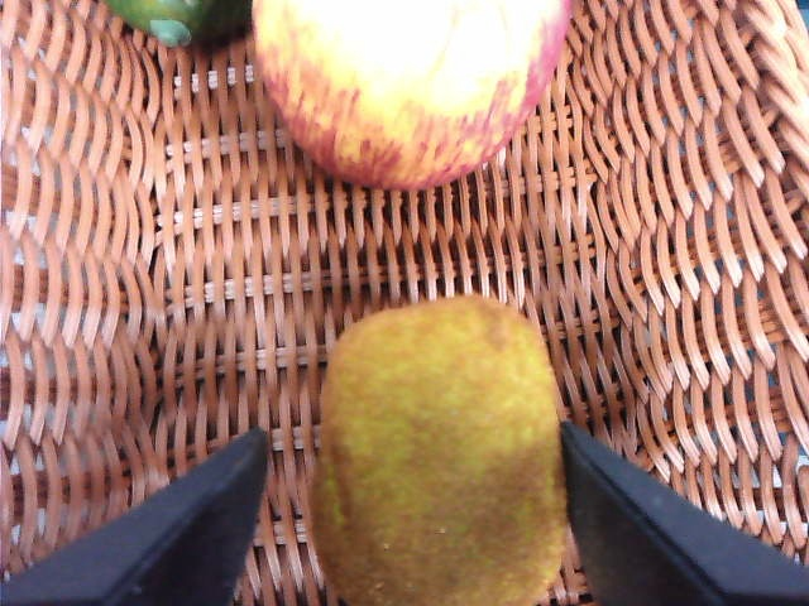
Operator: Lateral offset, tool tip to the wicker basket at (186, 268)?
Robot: 6.4 centimeters left.
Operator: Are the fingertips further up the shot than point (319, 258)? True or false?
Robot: False.
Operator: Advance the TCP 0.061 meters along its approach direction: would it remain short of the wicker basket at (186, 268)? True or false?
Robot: False.
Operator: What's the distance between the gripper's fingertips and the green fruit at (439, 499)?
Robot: 1.8 centimeters.
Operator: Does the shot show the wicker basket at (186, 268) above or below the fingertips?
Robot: Above.
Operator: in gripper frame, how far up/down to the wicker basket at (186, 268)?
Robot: 2.4 centimeters up.
